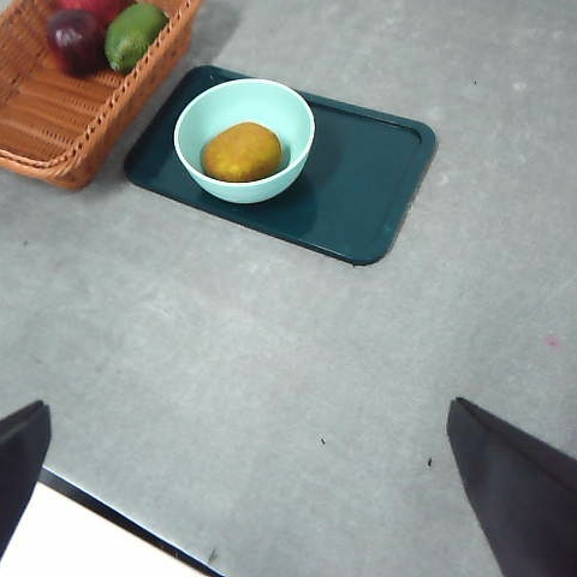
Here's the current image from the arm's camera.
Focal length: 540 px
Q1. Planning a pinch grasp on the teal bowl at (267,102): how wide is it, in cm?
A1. The teal bowl at (267,102): about 11.6 cm.

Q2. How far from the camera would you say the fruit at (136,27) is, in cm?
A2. About 53.9 cm.

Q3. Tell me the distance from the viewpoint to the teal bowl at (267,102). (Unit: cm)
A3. It's about 49.4 cm away.

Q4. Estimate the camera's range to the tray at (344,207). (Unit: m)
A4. 0.481 m.

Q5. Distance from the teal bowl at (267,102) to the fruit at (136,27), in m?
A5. 0.163 m

